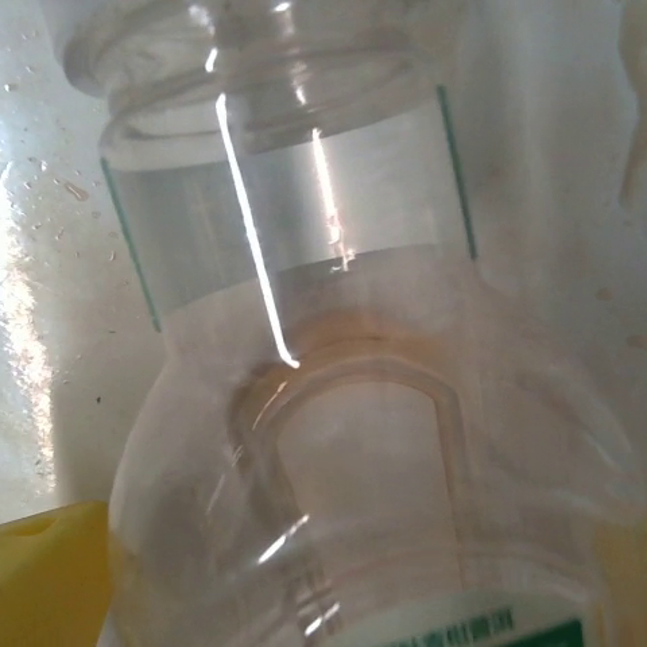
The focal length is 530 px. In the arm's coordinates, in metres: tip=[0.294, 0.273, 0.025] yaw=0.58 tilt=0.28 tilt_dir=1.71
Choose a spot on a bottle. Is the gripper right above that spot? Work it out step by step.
Bottle: pixel (370, 458)
Where the gripper would land: (350, 492)
Gap right in the picture ≈ 0.004 m
Gap up in the picture ≈ 0.007 m
Picture right, in the arm's axes = (cos(yaw), sin(yaw)) = (cos(0.58), sin(0.58)) = (0.836, 0.548)
Picture up, in the arm's axes = (-sin(yaw), cos(yaw)) = (-0.548, 0.836)
Move = gap right × picture right + gap up × picture up = 0.004 × (0.836, 0.548) + 0.007 × (-0.548, 0.836) = (0.000, 0.008) m
Target = tip + move = (0.294, 0.273) + (0.000, 0.008) = (0.294, 0.281) m
Distance to move = √(0.000² + 0.008²) = 0.008 m
Lined up (within 0.02 m)? 0.008 < 0.02, so yes
